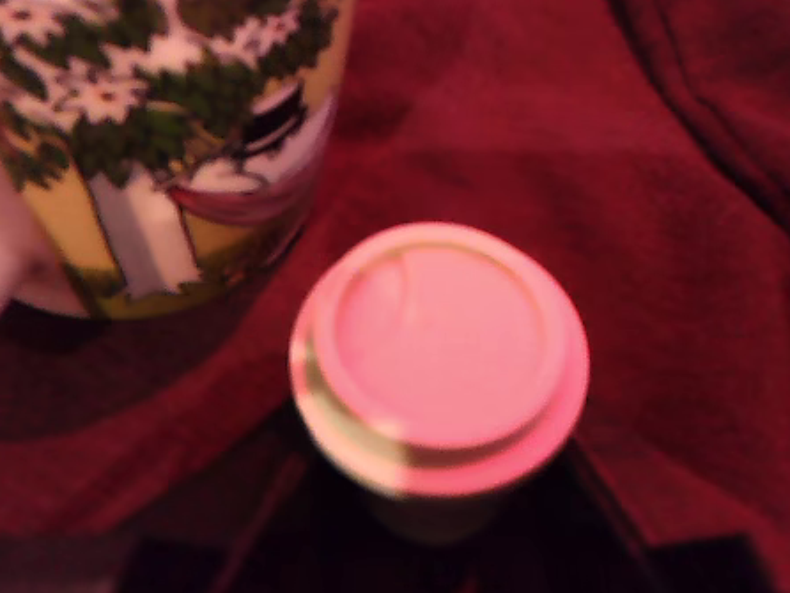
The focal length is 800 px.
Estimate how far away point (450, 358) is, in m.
0.096
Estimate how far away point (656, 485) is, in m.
0.085
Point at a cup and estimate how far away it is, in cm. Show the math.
Pixel: (440, 346)
Endpoints: (333, 266), (538, 470)
Size in pixels = sqrt((538 - 333)^2 + (470 - 266)^2) = 289 px
Real size ≈ 3.5 cm
Distance from the camera = focal length * real size / size in pixels = 800 * 3.5 / 289 = 9.7 cm
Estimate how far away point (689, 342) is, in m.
0.145
